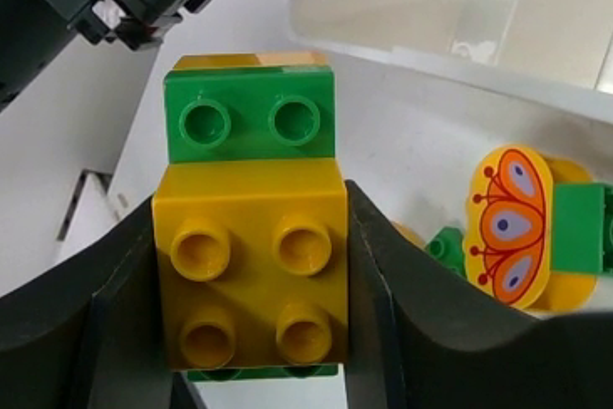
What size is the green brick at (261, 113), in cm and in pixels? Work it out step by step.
Actual span ≈ 3.2 cm
Edge pixels: (167, 116), (334, 111)
Span in pixels = √((334 − 167)² + (116 − 111)²) = 167 px
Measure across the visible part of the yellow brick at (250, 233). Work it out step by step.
Actual span ≈ 3.6 cm
Edge pixels: (248, 161), (256, 365)
Span in pixels = √((256 − 248)² + (365 − 161)²) = 204 px
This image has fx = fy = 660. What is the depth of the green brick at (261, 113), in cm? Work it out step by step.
Depth = focal length × actual span / span in pixels = 660 × 3.2 / 167 = 12.6 cm
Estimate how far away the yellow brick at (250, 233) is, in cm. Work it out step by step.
Depth = focal length × actual span / span in pixels = 660 × 3.6 / 204 = 11.6 cm
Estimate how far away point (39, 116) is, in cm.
70.5
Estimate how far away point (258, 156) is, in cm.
12.6
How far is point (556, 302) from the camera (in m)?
0.248
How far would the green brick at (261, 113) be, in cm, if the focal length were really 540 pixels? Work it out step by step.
Depth = focal length × actual span / span in pixels = 540 × 3.2 / 167 = 10.3 cm
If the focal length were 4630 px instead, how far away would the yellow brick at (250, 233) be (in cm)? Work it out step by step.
Depth = focal length × actual span / span in pixels = 4630 × 3.6 / 204 = 81.7 cm
